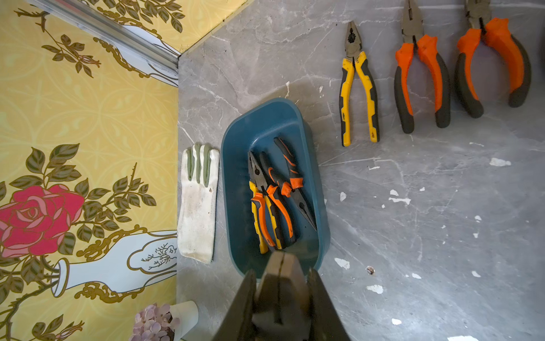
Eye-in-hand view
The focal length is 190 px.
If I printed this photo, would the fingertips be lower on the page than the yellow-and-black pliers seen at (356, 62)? Yes
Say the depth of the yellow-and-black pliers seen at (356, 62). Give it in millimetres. 275 mm
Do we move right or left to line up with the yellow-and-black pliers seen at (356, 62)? Right
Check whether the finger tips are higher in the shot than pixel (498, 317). Yes
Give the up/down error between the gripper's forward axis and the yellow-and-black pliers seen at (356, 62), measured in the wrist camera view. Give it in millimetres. Up: 96 mm
